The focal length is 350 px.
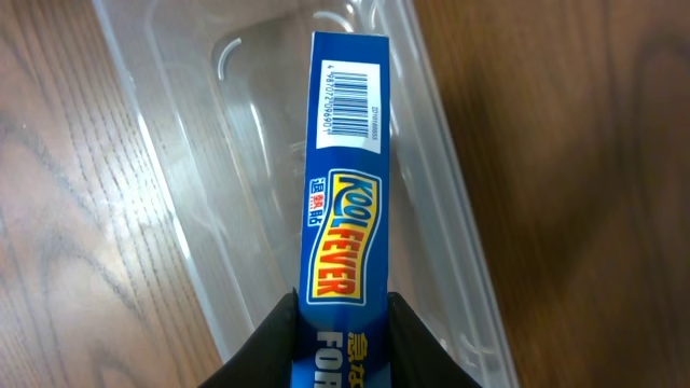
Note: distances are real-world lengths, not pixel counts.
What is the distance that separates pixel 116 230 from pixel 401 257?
0.217 m

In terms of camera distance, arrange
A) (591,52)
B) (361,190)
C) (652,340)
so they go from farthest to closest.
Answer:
(652,340), (591,52), (361,190)

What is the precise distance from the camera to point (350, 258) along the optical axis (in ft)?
0.283

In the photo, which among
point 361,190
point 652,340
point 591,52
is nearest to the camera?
point 361,190

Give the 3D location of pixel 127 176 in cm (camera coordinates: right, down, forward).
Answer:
(-16.0, -1.2, 25.9)

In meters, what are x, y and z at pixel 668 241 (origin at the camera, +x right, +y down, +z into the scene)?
(0.243, 0.037, 0.258)

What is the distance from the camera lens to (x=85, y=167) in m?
0.259

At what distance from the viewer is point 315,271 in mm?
86

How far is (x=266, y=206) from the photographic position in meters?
0.260

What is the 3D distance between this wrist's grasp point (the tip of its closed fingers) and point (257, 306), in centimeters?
19.4

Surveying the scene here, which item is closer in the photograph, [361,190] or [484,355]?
[361,190]

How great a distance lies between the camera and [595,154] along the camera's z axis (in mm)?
251

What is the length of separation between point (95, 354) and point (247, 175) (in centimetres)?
19.2

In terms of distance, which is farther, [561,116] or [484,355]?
[484,355]

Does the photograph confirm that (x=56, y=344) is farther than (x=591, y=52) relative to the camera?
Yes

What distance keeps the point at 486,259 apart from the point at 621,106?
0.145 meters

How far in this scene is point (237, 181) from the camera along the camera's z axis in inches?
10.16

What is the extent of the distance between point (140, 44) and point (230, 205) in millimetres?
131

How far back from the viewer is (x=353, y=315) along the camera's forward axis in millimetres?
81

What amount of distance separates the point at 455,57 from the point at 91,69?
262 millimetres

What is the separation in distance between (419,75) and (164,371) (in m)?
0.301

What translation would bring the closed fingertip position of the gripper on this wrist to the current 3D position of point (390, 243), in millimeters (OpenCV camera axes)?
(37, 3, 167)

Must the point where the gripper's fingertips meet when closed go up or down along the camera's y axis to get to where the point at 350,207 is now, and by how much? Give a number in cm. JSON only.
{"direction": "up", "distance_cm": 3.1}

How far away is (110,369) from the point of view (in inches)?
10.93

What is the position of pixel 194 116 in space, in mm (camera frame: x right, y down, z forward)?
(-107, -55, 253)

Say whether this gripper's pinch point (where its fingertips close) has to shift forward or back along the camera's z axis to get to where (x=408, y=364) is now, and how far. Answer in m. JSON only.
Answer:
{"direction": "back", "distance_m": 0.032}

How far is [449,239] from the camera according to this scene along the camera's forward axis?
10.24 inches
